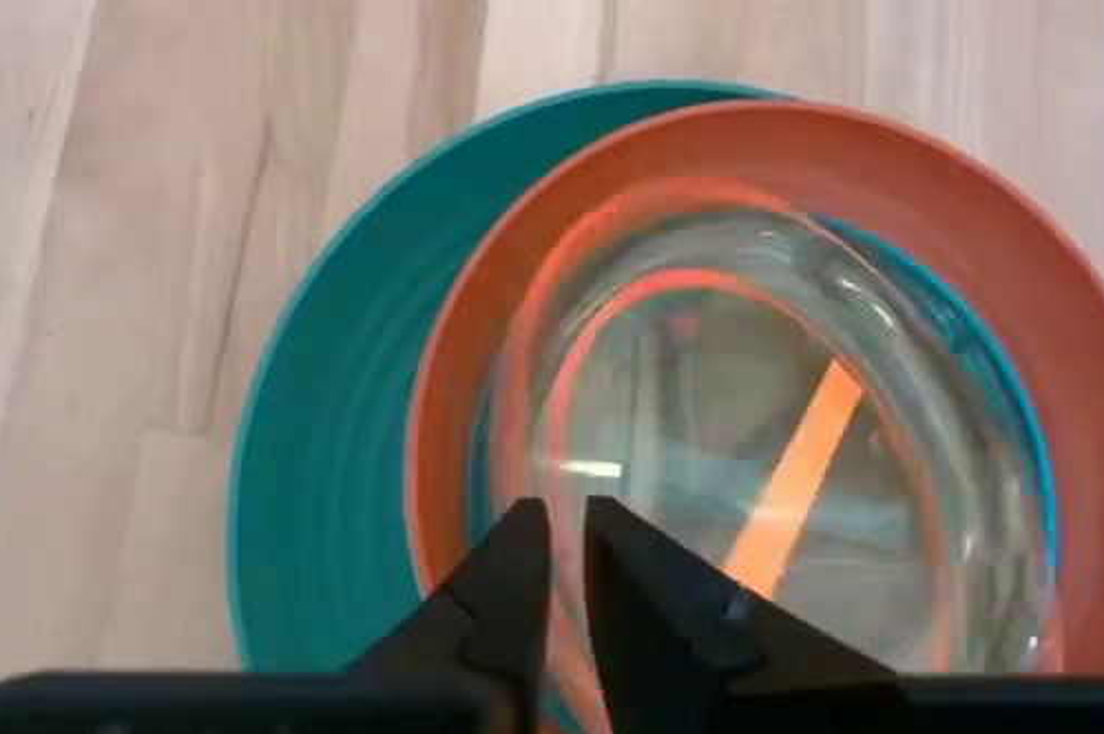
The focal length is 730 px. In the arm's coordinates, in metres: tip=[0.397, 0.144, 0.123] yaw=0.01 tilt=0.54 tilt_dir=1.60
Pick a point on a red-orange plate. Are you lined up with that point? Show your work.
Red-orange plate: at (1087, 410)
Spot straight below the gripper: (527, 531)
Offset right in the image ≈ 0.146 m
Offset up in the image ≈ 0.032 m
Image right, in the arm's axes = (cos(yaw), sin(yaw)) = (cos(0.01), sin(0.01)) = (1.000, 0.010)
Image up, in the arm's axes = (-sin(yaw), cos(yaw)) = (-0.010, 1.000)
Move = offset right · image right + offset up · image up = 0.146 · (1.000, 0.010) + 0.032 · (-0.010, 1.000) = (0.146, 0.033) m
New position = tip + move = (0.397, 0.144) + (0.146, 0.033) = (0.543, 0.177) m
Length of the move = √(0.146² + 0.033²) = 0.150 m
Lined up (within 0.02 m)? 0.150 ≥ 0.02, so no
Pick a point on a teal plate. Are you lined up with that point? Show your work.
Teal plate: at (315, 474)
Spot straight below the gripper: (527, 531)
Offset right in the image ≈ -0.061 m
Offset up in the image ≈ 0.015 m
Image right, in the arm's axes = (cos(yaw), sin(yaw)) = (cos(0.01), sin(0.01)) = (1.000, 0.010)
Image up, in the arm's axes = (-sin(yaw), cos(yaw)) = (-0.010, 1.000)
Move = offset right · image right + offset up · image up = -0.061 · (1.000, 0.010) + 0.015 · (-0.010, 1.000) = (-0.061, 0.014) m
New position = tip + move = (0.397, 0.144) + (-0.061, 0.014) = (0.336, 0.158) m
Length of the move = √((-0.061)² + 0.014²) = 0.063 m
Lined up (within 0.02 m)? 0.063 ≥ 0.02, so no
